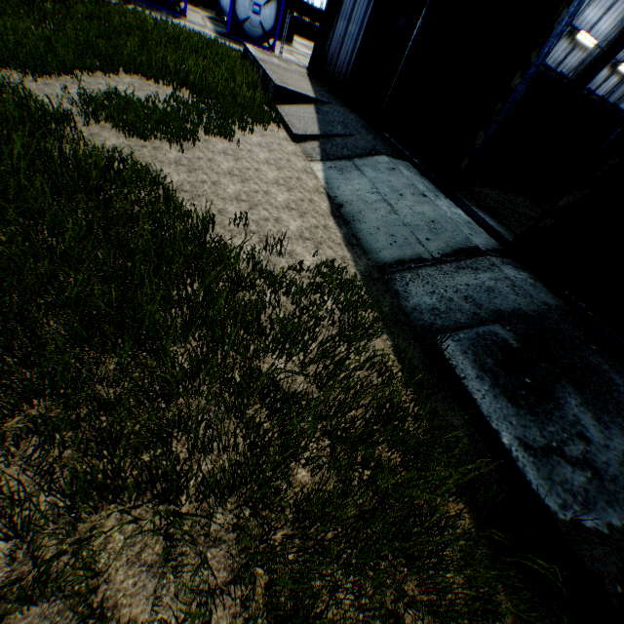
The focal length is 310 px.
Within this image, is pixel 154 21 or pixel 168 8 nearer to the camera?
pixel 154 21

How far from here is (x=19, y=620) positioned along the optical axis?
67.1 inches

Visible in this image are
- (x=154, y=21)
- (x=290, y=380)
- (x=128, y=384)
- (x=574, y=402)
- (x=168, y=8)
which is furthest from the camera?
(x=168, y=8)

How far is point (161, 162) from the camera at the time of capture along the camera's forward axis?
18.7 ft

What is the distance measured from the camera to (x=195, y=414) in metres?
2.52

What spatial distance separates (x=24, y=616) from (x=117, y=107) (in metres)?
7.47

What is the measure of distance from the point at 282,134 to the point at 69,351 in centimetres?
884

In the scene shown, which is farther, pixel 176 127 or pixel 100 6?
pixel 100 6

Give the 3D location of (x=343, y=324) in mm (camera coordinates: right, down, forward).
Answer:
(423, 163, 4168)

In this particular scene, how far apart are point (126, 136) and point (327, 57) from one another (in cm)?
1301

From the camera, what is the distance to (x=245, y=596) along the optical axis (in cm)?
198

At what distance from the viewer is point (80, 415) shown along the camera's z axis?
7.76ft

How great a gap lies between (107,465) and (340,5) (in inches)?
726

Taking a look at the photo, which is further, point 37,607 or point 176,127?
point 176,127

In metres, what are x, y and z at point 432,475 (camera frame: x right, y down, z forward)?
(1.13, 1.53, 2.92)

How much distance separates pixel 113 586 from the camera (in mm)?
1906

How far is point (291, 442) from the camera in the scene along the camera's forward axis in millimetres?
2609

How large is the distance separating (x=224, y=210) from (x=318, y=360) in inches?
130

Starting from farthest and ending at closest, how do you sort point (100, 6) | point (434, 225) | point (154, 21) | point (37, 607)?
point (154, 21)
point (100, 6)
point (434, 225)
point (37, 607)

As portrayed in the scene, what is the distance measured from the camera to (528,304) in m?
5.20

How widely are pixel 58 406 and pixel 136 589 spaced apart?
53.8 inches

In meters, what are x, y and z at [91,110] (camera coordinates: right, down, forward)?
(-4.40, -4.01, 6.22)

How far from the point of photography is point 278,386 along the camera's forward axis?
315cm
